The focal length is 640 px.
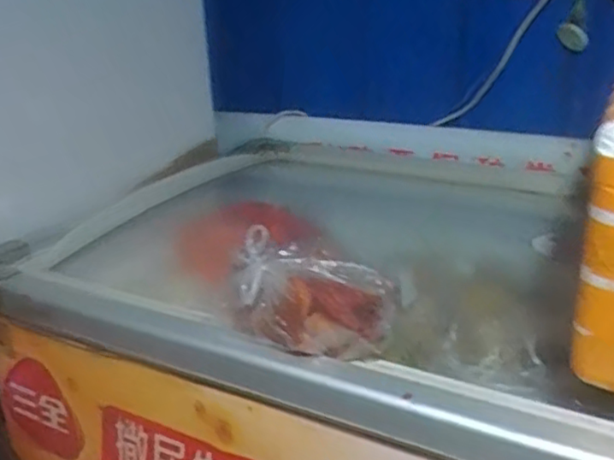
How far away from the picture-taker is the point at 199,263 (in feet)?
3.71

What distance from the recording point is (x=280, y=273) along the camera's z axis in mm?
693

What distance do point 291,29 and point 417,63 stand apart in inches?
14.96

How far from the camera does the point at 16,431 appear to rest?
104.5 cm

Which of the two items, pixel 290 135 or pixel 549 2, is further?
pixel 290 135

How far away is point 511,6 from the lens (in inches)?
51.74

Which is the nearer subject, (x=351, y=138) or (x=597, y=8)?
(x=597, y=8)

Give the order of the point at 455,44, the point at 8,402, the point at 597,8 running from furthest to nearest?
the point at 455,44, the point at 597,8, the point at 8,402

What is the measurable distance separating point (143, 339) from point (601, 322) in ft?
1.68

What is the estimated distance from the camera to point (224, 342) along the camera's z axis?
0.72 metres

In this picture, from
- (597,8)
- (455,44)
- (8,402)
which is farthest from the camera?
(455,44)

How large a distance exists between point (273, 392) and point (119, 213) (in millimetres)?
562

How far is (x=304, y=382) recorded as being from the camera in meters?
0.64

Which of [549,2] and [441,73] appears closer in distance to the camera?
[549,2]

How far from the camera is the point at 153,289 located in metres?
1.10

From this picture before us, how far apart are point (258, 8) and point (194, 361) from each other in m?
0.74

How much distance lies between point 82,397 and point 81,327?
0.13 m

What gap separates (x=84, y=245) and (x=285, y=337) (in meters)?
0.56

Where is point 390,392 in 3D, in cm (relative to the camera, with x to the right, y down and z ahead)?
(8.1, 15.7, 62.2)

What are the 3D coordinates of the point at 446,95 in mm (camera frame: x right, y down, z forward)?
(353, -340, 1626)

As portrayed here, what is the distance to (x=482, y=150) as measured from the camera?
147.4cm

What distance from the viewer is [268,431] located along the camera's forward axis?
0.72 metres

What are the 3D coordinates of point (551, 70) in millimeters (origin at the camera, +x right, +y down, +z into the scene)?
(520, -340, 1371)
